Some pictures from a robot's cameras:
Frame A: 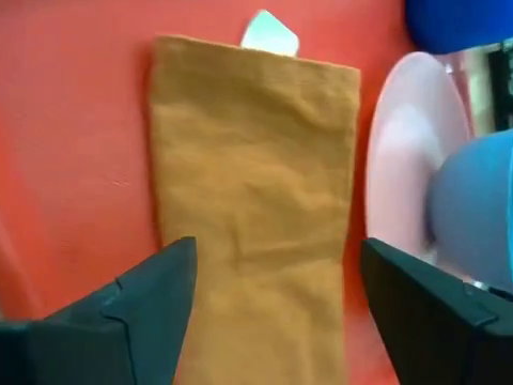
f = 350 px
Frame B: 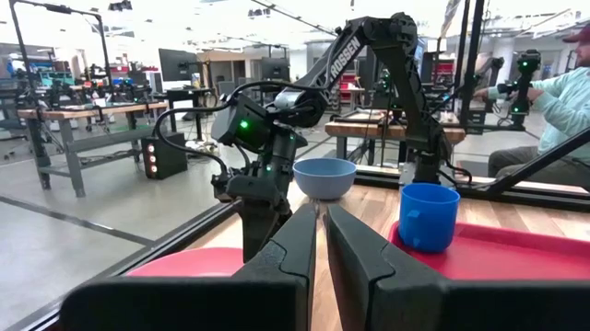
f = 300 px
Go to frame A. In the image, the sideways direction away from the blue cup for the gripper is left.
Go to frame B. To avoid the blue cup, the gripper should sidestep left.
